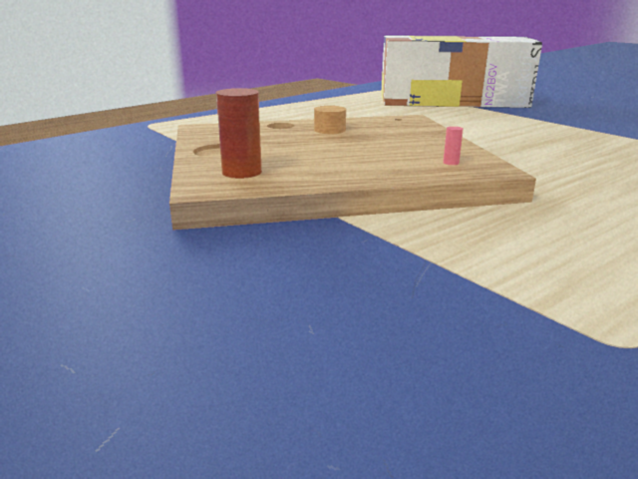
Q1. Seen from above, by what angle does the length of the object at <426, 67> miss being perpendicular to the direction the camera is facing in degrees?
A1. 3 degrees

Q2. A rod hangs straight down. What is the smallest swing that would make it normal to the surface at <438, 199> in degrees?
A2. 90 degrees

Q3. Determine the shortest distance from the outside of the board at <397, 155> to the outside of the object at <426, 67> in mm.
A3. 107 mm

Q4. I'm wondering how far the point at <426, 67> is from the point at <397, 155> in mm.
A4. 236 mm

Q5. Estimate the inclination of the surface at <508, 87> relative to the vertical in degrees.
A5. 0 degrees

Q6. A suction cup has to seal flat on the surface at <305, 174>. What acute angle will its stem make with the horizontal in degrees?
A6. 90 degrees

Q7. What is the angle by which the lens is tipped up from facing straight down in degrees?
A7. 65 degrees

